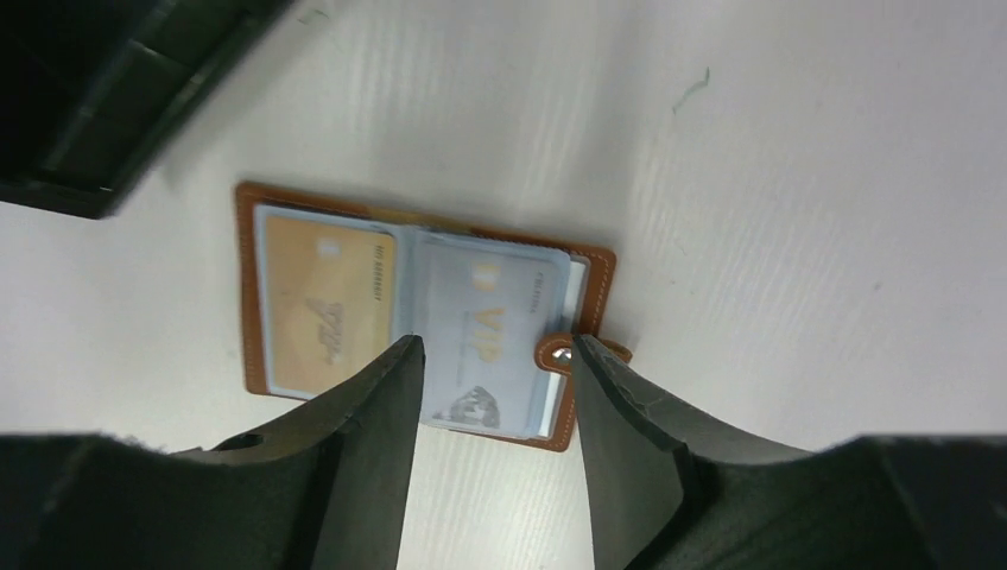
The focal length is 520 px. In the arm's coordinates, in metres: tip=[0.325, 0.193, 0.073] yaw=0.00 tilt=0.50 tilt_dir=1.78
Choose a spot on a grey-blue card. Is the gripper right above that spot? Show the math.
Grey-blue card: pixel (488, 325)
Going straight down, the gripper lands at: (514, 269)
Offset right in the image ≈ -0.010 m
Offset up in the image ≈ -0.025 m
Image right, in the arm's axes = (cos(yaw), sin(yaw)) = (cos(0.00), sin(0.00)) = (1.000, 0.000)
Image up, in the arm's axes = (-sin(yaw), cos(yaw)) = (0.000, 1.000)
Move = offset right * image right + offset up * image up = -0.010 * (1.000, 0.000) + (-0.025) * (0.000, 1.000) = (-0.010, -0.025) m
Target = tip + move = (0.325, 0.193) + (-0.010, -0.025) = (0.315, 0.168) m
Distance to move = sqrt((-0.010)^2 + (-0.025)^2) = 0.027 m
Lined up (within 0.02 m)? 0.027 >= 0.02, so no
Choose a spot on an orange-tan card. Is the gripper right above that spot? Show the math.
Orange-tan card: pixel (322, 303)
Going straight down, the gripper lands at: (514, 269)
Offset right in the image ≈ -0.082 m
Offset up in the image ≈ -0.018 m
Image right, in the arm's axes = (cos(yaw), sin(yaw)) = (cos(0.00), sin(0.00)) = (1.000, 0.000)
Image up, in the arm's axes = (-sin(yaw), cos(yaw)) = (0.000, 1.000)
Move = offset right * image right + offset up * image up = -0.082 * (1.000, 0.000) + (-0.018) * (0.000, 1.000) = (-0.082, -0.018) m
Target = tip + move = (0.325, 0.193) + (-0.082, -0.018) = (0.243, 0.175) m
Distance to move = sqrt((-0.082)^2 + (-0.018)^2) = 0.084 m
Lined up (within 0.02 m)? 0.084 >= 0.02, so no
